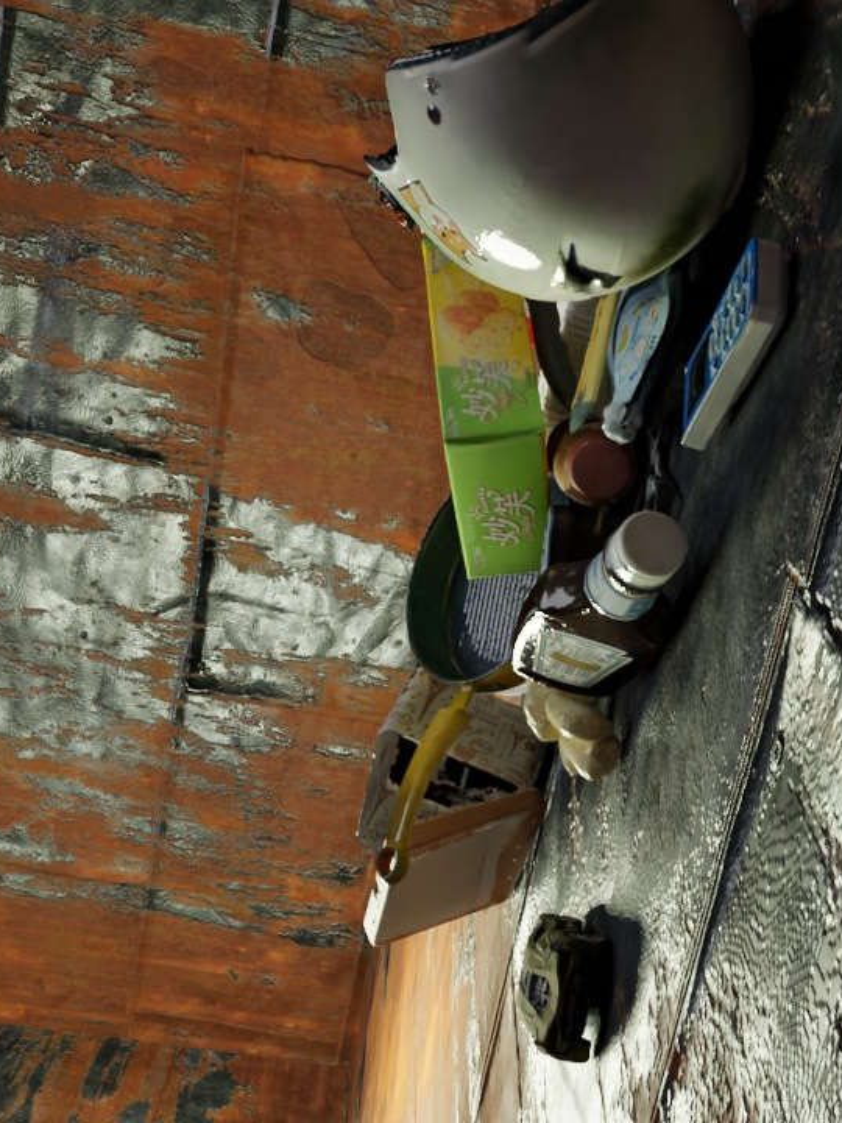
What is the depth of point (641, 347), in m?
0.908
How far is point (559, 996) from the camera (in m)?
0.830
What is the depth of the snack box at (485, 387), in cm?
104.3
